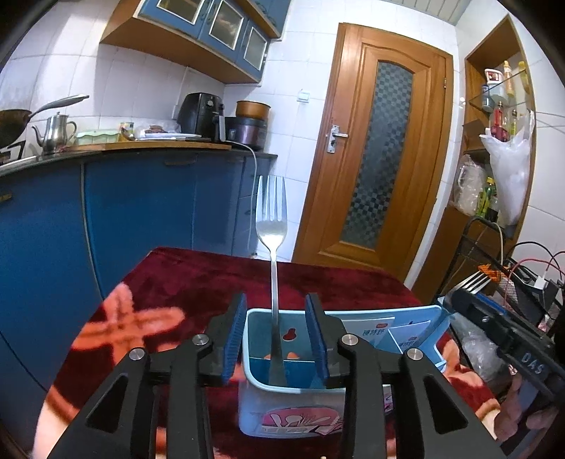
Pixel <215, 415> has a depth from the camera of 6 inches.
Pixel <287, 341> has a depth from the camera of 6 inches.
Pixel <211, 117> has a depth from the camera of 37 inches.
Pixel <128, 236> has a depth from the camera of 22 inches.
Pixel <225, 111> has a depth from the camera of 56 inches.
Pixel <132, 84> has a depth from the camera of 27 inches.
